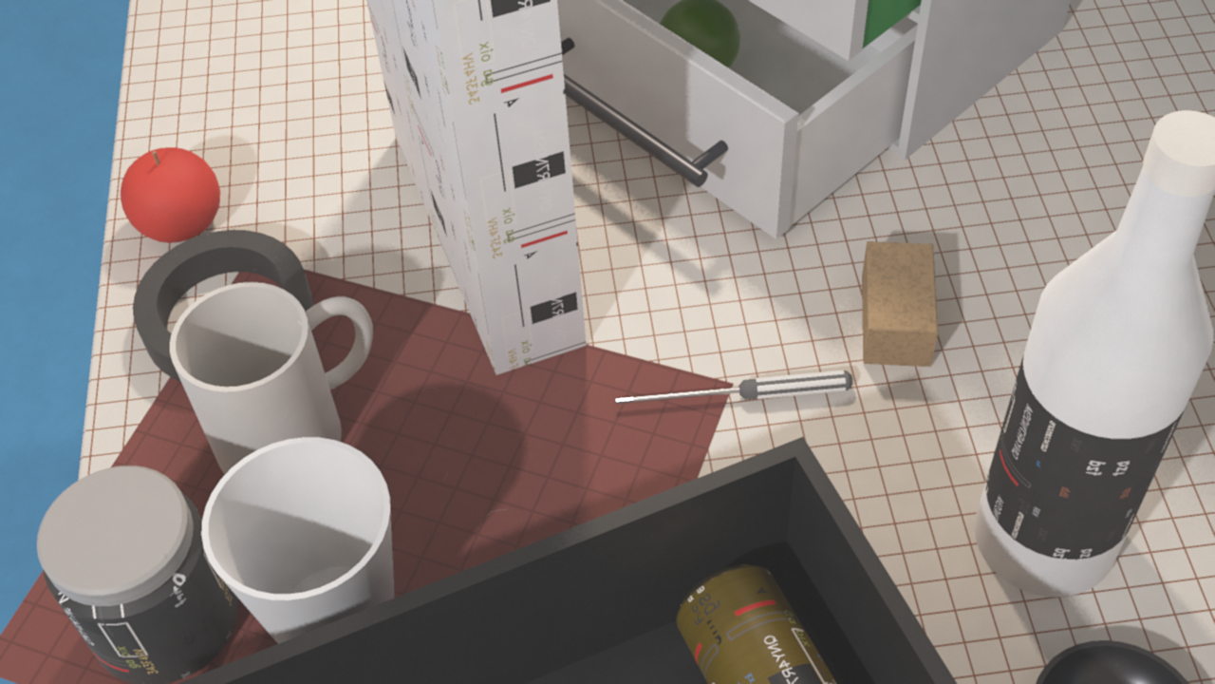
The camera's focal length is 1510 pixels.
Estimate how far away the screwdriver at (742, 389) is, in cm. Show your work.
Real size ≈ 13.7 cm
Edges: (616, 401), (852, 379)
Apparent size = √((852 - 616)² + (401 - 379)²) = 237 px
Distance = focal length × real size / apparent size = 1510 × 13.7 / 237 = 87.3 cm
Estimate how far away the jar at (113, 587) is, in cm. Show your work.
Real size ≈ 7.1 cm
Edges: (65, 612), (202, 543)
Apparent size = √((202 - 65)² + (612 - 543)²) = 153 px
Distance = focal length × real size / apparent size = 1510 × 7.1 / 153 = 70.1 cm
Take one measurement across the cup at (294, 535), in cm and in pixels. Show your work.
Real size ≈ 8.8 cm
Edges: (213, 568), (389, 498)
Apparent size = √((389 - 213)² + (568 - 498)²) = 189 px
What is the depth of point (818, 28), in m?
0.881
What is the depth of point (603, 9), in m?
0.936
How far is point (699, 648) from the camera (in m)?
0.719
